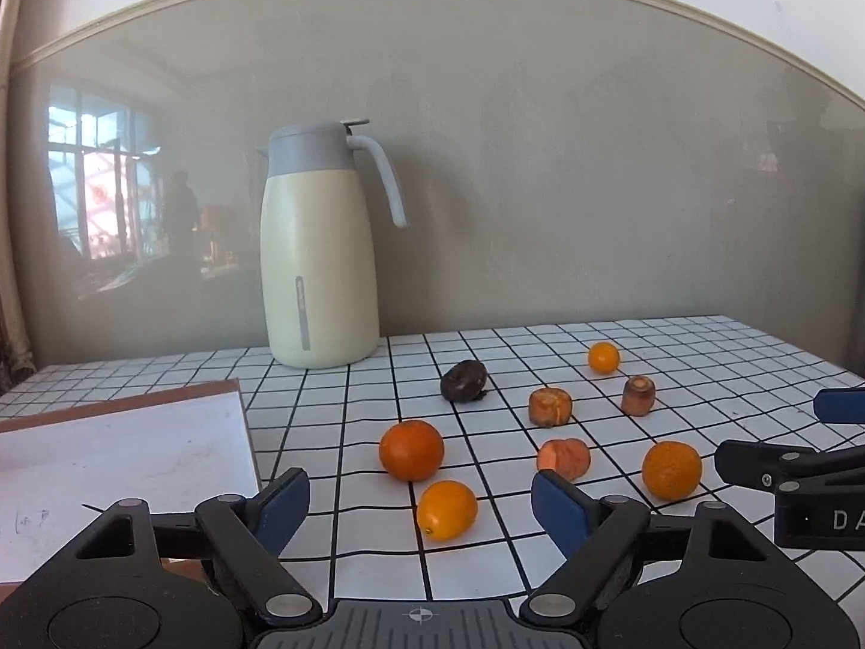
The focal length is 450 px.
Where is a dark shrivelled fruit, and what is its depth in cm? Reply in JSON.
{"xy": [463, 385], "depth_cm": 38.4}
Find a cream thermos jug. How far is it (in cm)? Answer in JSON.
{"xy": [319, 290], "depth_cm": 45.6}
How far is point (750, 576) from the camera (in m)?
0.06
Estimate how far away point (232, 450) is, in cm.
31.7
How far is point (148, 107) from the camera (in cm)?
48.0
